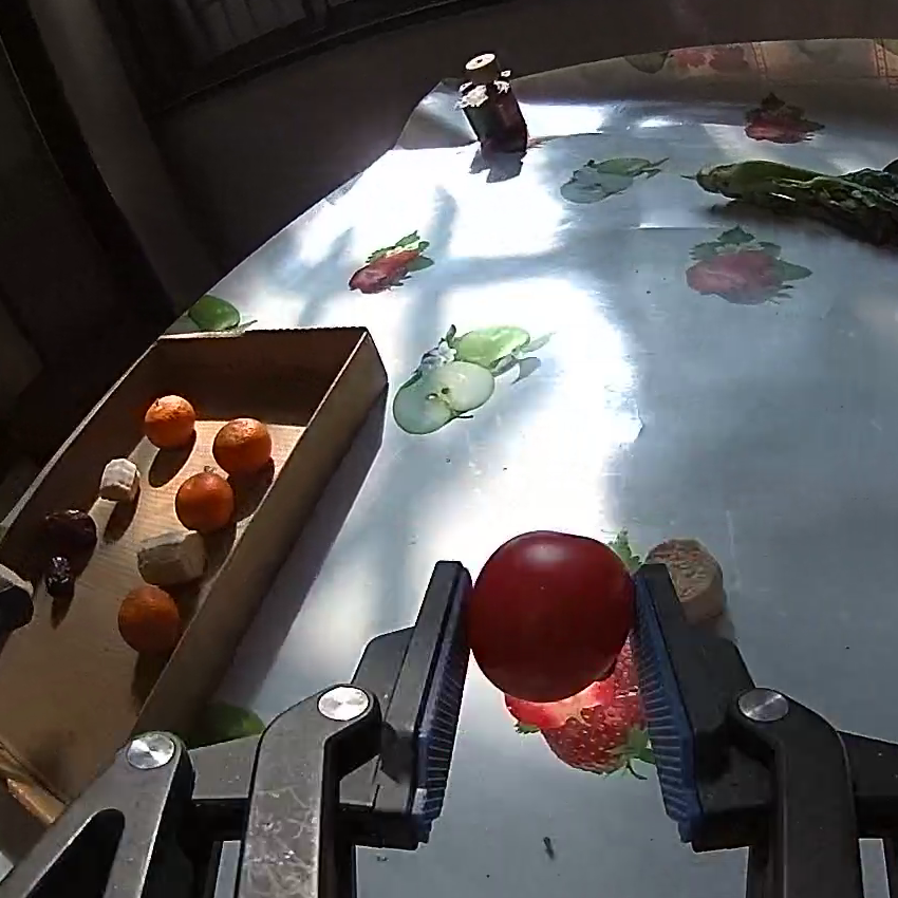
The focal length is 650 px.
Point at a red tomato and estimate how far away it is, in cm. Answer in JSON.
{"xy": [550, 609], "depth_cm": 10.2}
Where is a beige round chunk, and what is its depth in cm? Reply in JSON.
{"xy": [697, 576], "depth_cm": 20.8}
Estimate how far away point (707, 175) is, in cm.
42.9
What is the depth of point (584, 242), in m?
0.44
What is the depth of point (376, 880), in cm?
16.8
